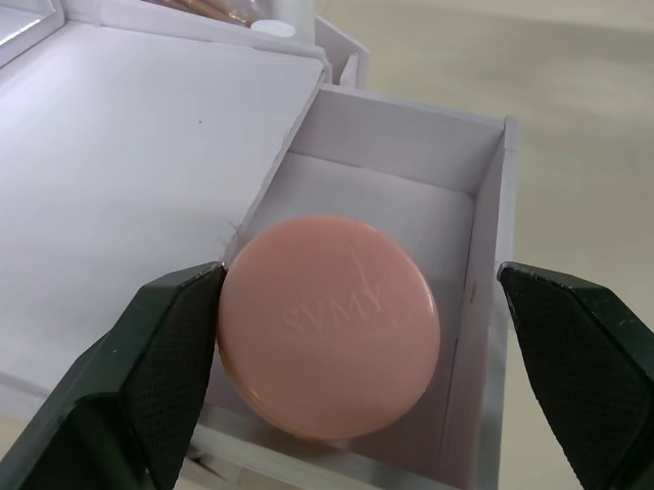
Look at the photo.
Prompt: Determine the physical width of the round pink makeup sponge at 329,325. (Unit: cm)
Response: My estimate is 4.8 cm.

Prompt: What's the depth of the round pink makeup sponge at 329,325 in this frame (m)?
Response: Its depth is about 0.085 m.

